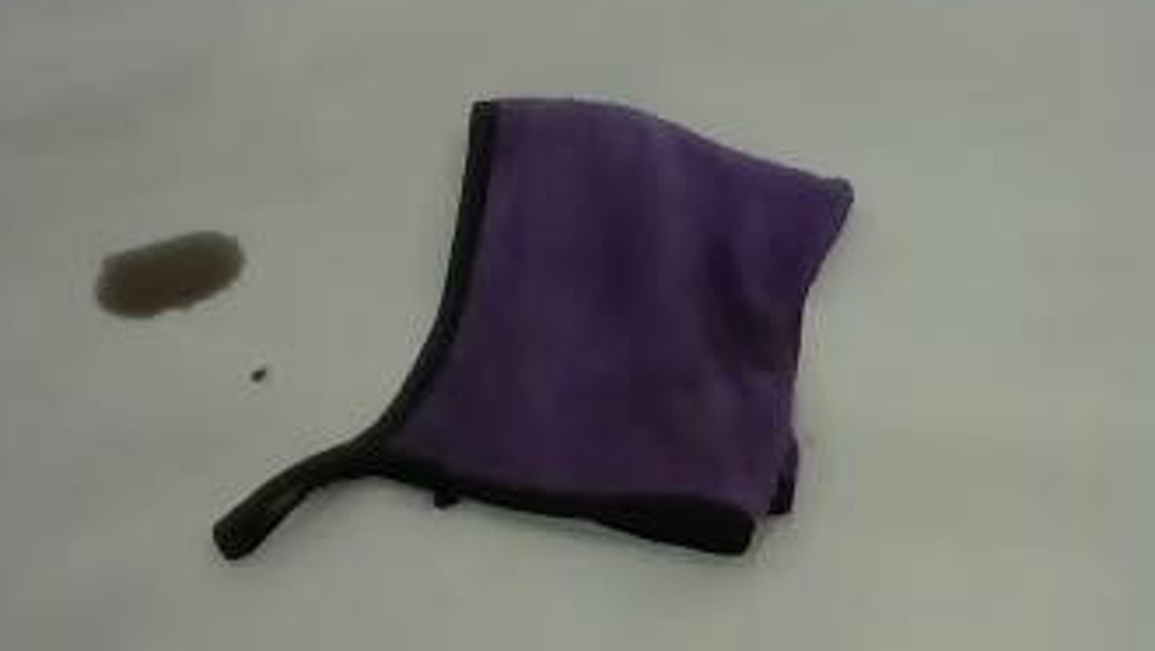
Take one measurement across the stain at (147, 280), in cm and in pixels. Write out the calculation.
True size: about 4.2 cm
Edges: (95, 295), (244, 255)
Apparent size = sqrt((244 - 95)^2 + (295 - 255)^2) = 154 px
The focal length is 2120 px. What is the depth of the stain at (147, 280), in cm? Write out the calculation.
Distance = focal length * true size / apparent size = 2120 * 4.2 / 154 = 57.8 cm
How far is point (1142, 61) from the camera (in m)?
0.62
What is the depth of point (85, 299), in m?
0.59
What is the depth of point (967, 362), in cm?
56.7
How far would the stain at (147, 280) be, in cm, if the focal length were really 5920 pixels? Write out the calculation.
Distance = focal length * true size / apparent size = 5920 * 4.2 / 154 = 161.5 cm
